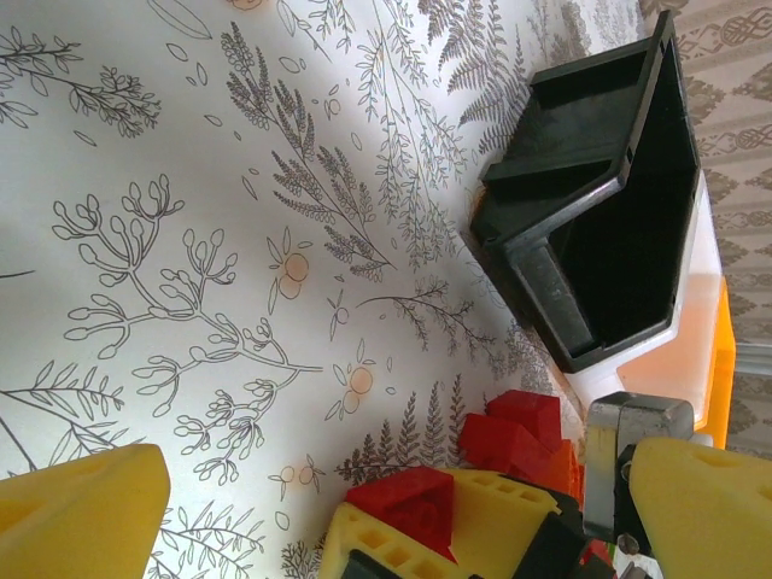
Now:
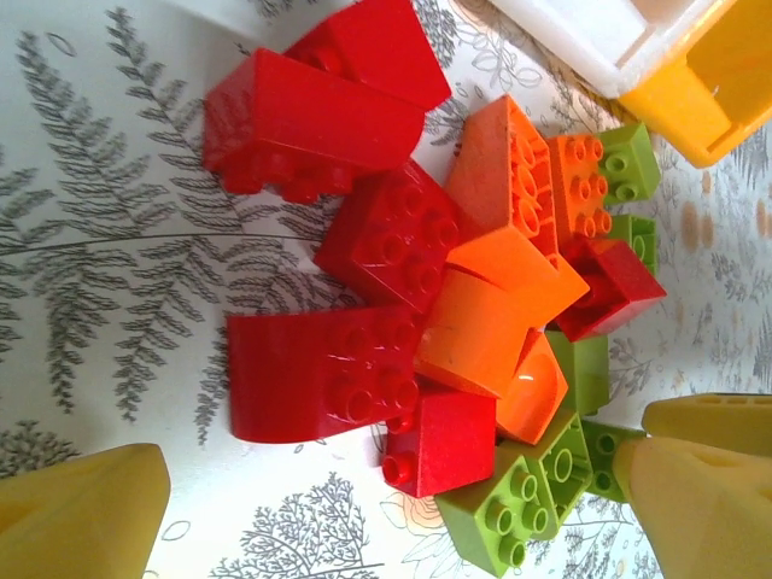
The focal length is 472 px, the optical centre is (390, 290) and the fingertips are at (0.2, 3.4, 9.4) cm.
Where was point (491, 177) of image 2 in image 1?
[564, 482]
